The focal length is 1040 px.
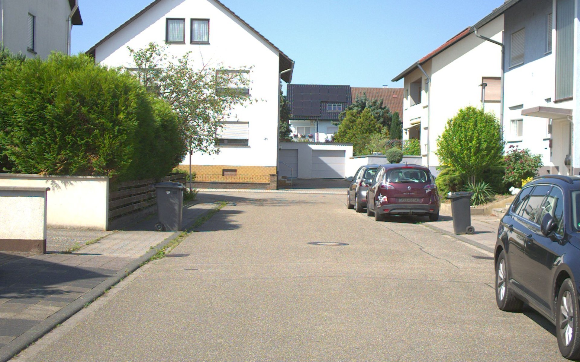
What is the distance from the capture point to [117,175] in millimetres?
22043

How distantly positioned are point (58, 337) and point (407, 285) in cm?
534

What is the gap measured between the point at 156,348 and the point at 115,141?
1367 cm

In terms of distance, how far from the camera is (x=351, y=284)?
13.1 m

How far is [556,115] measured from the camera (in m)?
30.4

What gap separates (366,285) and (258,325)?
3.42 m

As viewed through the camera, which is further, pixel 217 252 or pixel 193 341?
pixel 217 252

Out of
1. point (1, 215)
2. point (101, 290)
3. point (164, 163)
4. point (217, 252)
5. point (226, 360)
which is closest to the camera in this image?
point (226, 360)

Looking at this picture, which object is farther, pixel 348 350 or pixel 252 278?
pixel 252 278

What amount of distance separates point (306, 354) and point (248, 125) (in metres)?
48.9

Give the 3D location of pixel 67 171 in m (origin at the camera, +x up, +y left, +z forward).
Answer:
(0.13, 4.68, 21.94)

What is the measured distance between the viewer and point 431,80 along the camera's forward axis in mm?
60594

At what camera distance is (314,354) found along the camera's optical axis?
26.9 ft

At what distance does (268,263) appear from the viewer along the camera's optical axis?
1586 centimetres

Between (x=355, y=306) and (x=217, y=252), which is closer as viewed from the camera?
(x=355, y=306)

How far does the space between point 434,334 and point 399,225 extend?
58.0 ft

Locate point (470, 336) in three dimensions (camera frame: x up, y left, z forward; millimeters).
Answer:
(-1426, -1644, 9321)

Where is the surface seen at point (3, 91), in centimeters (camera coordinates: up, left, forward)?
(186, 620, 2252)

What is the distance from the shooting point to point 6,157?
23.7 metres

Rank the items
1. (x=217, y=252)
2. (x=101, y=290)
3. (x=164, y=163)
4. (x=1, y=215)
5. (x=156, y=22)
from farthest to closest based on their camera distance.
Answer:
(x=156, y=22), (x=164, y=163), (x=217, y=252), (x=1, y=215), (x=101, y=290)

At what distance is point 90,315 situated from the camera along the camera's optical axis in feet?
34.6

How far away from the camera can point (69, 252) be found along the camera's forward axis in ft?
55.4

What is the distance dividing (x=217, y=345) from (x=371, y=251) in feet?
32.1
